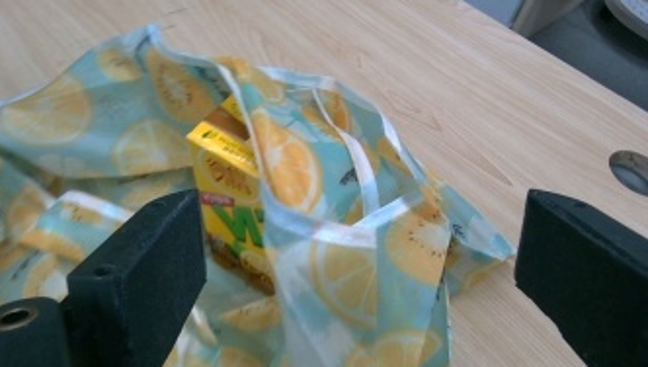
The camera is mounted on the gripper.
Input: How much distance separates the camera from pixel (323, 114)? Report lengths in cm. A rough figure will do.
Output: 21 cm
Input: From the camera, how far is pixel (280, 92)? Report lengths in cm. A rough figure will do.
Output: 21 cm
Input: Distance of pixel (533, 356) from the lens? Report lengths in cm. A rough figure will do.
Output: 25 cm
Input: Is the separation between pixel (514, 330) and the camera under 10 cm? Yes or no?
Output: No
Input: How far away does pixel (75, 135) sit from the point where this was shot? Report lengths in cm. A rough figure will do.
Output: 25 cm
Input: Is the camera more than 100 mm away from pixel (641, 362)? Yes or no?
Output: No
